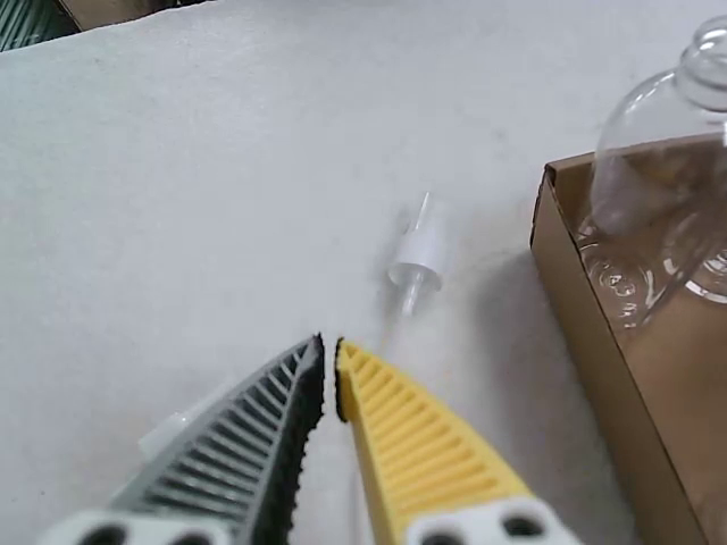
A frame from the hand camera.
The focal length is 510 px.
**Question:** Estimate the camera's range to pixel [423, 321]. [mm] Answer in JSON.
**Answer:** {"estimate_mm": 217}

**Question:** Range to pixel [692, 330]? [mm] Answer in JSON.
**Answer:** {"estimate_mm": 197}

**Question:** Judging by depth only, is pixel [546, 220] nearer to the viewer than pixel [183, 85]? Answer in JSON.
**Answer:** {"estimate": true}

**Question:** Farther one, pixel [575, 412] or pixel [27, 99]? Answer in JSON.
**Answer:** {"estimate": "pixel [27, 99]"}

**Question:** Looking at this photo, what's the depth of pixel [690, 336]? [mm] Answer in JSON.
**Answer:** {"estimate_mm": 196}

